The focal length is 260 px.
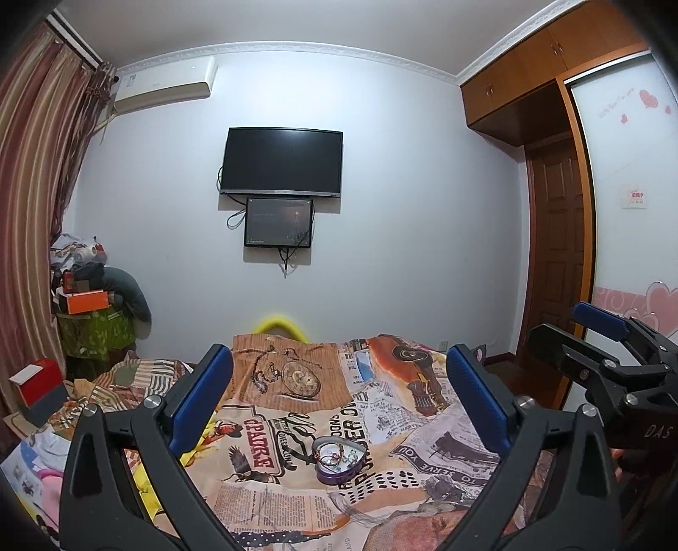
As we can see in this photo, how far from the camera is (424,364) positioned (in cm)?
85.5

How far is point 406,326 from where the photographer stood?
1.775 m

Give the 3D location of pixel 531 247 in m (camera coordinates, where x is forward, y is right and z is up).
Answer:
(1.831, 1.689, 0.224)

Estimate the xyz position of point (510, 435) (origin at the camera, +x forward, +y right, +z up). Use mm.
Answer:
(63, 60, -57)

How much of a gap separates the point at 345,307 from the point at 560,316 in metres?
1.715

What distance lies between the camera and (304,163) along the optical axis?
4.803 feet

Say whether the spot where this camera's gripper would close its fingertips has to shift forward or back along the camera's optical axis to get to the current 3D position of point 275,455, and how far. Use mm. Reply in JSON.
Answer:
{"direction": "forward", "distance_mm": 258}

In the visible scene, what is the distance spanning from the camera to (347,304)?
1669mm

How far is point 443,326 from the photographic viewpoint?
6.052 feet

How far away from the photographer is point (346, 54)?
1.497 m

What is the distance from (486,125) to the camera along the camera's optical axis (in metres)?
1.627

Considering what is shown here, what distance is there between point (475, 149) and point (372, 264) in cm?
133.9

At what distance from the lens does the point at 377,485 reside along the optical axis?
296 mm

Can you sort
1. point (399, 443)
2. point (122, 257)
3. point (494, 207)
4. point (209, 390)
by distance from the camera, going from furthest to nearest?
point (494, 207)
point (122, 257)
point (399, 443)
point (209, 390)

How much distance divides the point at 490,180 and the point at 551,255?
0.816m

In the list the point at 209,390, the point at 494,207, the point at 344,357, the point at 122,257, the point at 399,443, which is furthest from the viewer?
the point at 494,207

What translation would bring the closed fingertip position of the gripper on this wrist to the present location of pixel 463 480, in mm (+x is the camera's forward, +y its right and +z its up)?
(144, 195, -291)

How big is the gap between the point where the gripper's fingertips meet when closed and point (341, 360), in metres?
0.873

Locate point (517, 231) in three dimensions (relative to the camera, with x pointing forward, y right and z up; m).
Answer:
(1.925, 1.595, 0.377)

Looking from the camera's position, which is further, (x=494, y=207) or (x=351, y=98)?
(x=494, y=207)

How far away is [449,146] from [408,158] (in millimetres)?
419

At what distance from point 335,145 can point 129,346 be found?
192.9cm

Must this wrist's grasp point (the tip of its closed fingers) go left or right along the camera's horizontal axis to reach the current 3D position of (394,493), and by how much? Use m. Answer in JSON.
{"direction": "right", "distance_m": 0.080}

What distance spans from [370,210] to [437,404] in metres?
1.282

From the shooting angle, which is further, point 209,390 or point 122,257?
point 122,257

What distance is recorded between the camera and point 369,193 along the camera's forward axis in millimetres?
1630

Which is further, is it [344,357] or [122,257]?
[122,257]
